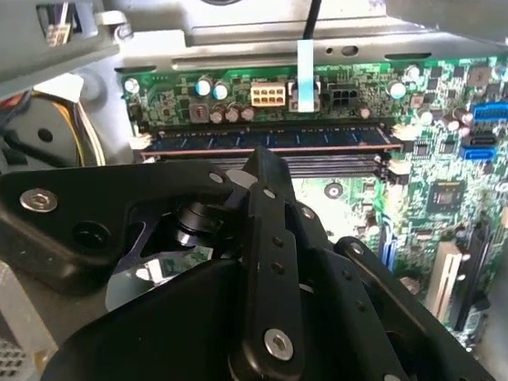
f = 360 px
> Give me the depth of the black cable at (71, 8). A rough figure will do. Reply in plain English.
Close to 19 centimetres.
